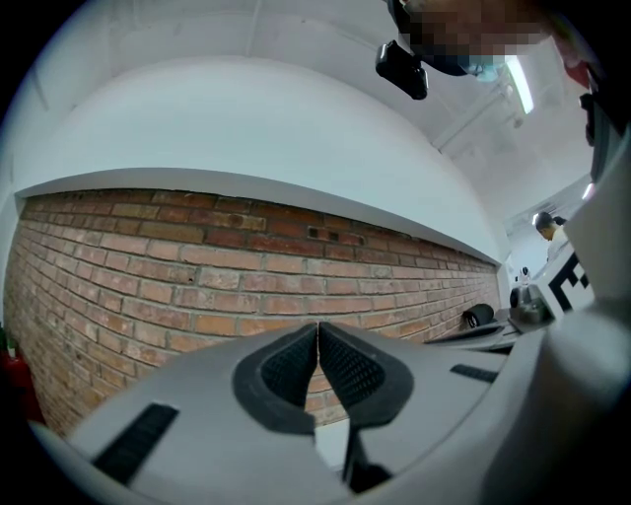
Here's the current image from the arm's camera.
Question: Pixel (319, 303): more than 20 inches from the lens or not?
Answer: No.

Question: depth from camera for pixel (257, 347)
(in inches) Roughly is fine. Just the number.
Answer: 3

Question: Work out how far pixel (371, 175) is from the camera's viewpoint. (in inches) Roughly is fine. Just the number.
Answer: 19

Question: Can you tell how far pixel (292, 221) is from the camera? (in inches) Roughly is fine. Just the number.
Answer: 18

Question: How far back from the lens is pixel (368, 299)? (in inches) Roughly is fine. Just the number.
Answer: 19

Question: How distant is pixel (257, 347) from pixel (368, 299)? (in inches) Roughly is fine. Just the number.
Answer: 18

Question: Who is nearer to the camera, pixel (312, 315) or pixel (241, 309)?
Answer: pixel (241, 309)

